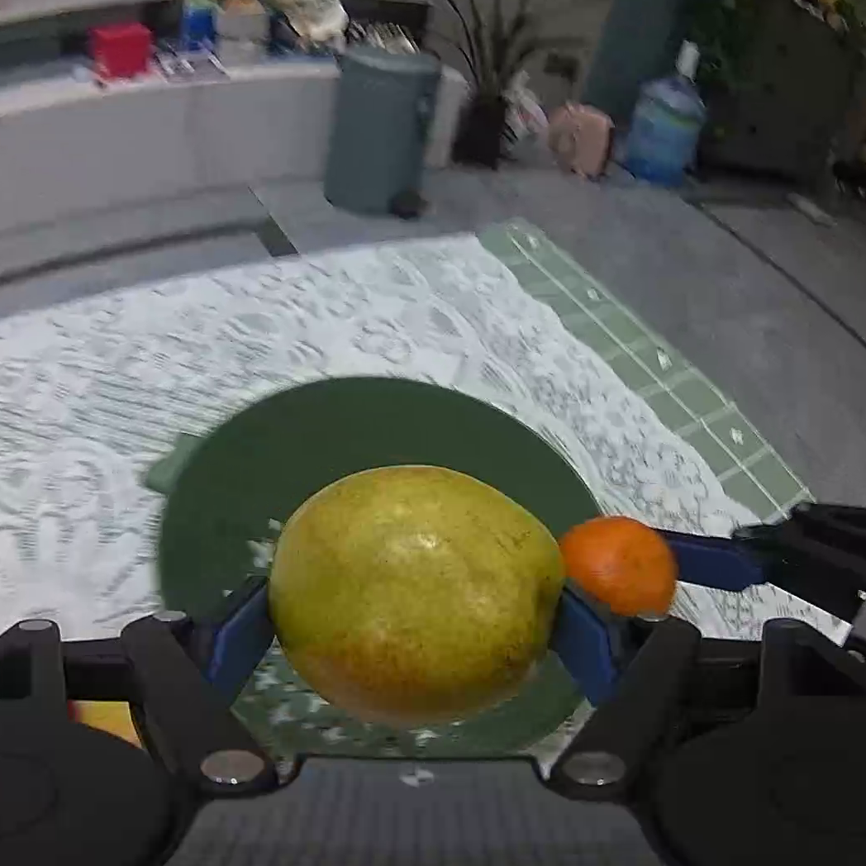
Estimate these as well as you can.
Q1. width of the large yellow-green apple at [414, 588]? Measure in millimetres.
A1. 62 millimeters

